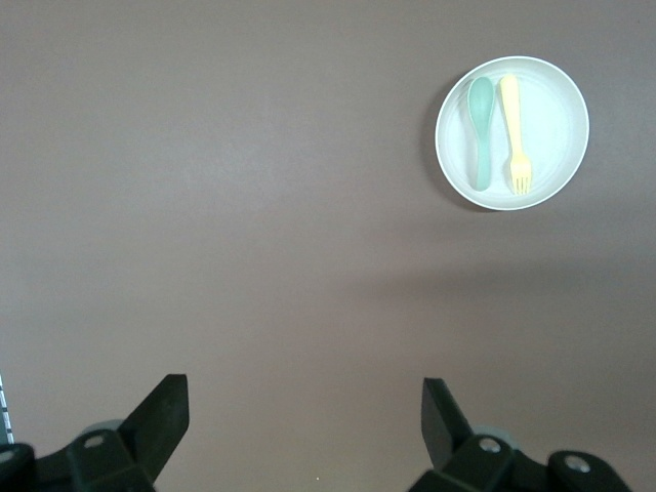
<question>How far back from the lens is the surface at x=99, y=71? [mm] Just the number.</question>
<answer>572</answer>
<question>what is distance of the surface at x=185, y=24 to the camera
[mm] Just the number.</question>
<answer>554</answer>
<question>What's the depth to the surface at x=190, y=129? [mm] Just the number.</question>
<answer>576</answer>
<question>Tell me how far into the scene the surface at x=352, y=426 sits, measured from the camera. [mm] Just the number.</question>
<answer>628</answer>
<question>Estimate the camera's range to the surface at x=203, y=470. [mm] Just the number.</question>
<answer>659</answer>
